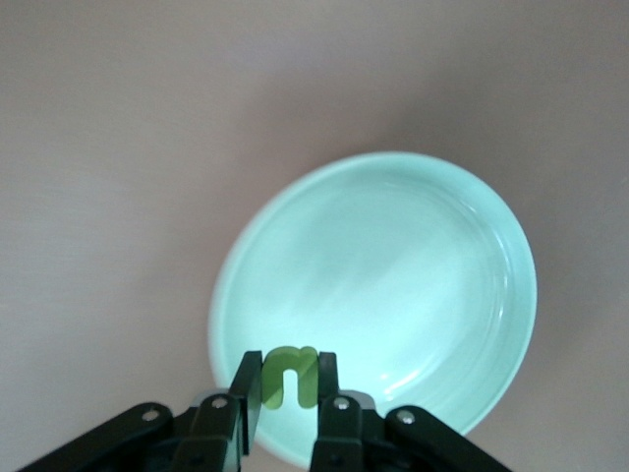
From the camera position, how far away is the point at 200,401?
0.12 metres

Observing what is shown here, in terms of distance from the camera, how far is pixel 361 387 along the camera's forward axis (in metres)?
0.25

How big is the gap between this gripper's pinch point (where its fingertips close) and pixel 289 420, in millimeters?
91

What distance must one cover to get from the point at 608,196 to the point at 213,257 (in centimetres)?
27.0

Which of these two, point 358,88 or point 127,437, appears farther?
point 358,88

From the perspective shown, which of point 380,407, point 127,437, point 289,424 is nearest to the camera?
point 127,437

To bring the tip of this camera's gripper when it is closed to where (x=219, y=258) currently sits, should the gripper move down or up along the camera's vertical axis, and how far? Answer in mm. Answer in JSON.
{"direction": "up", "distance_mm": 48}

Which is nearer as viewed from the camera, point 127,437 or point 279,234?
point 127,437

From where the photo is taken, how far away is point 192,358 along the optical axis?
23.1cm

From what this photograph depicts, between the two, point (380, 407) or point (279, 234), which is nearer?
point (279, 234)

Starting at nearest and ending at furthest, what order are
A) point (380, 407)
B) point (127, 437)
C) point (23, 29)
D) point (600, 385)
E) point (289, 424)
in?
point (127, 437), point (23, 29), point (289, 424), point (380, 407), point (600, 385)

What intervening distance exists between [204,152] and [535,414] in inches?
11.98

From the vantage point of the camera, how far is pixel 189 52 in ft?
0.65

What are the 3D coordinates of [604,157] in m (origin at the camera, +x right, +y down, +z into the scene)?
(0.196, -0.054, 0.256)

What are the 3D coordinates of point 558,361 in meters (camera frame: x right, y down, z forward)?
(0.182, 0.093, 0.284)

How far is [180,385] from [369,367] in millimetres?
120

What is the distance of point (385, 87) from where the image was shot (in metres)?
0.22

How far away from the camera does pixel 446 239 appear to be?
0.24 metres

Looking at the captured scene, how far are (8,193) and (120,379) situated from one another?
0.12m

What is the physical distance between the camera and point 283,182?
22.0 centimetres

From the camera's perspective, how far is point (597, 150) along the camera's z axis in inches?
10.01

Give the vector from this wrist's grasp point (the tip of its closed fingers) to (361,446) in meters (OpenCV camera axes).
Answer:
(0.022, -0.008, -0.071)

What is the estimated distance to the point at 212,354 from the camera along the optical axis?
232mm

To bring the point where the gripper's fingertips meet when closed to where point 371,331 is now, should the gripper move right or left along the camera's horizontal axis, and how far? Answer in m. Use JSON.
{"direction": "right", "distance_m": 0.046}

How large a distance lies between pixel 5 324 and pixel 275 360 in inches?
6.55

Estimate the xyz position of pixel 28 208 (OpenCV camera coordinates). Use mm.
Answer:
(-152, -15, 198)

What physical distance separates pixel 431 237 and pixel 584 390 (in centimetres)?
19.0
